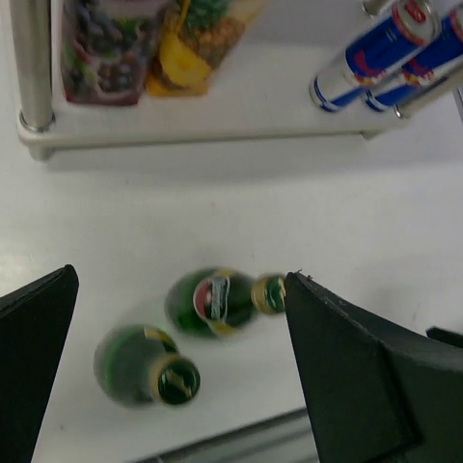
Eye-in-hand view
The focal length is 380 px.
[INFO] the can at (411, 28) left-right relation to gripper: Right.
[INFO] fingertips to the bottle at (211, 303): 15.4 cm.
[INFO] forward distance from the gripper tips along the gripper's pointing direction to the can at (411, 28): 28.3 cm.
